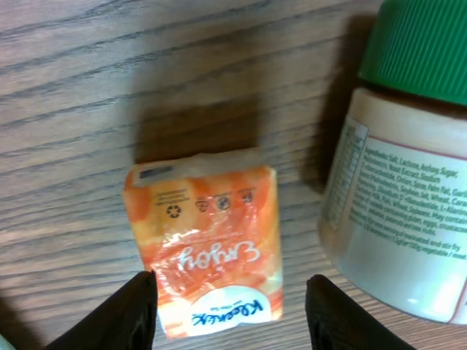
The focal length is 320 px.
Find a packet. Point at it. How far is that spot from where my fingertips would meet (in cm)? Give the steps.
Where the fingertips would meet: at (234, 289), depth ≈ 9.5 cm
Packet: at (201, 199), depth ≈ 9.6 cm
Ahead = object depth - fingertip depth = 9.6 - 9.5 = 0.1 cm
Right of the fingertips ≈ -1.0 cm
Down from the fingertips ≈ -2.7 cm
Straight-line distance = √(ahead² + right² + down²) = √(0.1² + (-1.0)² + (-2.7)²) = 2.9 cm
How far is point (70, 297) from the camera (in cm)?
15.1
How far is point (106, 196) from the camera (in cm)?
13.1
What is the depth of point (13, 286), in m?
0.144
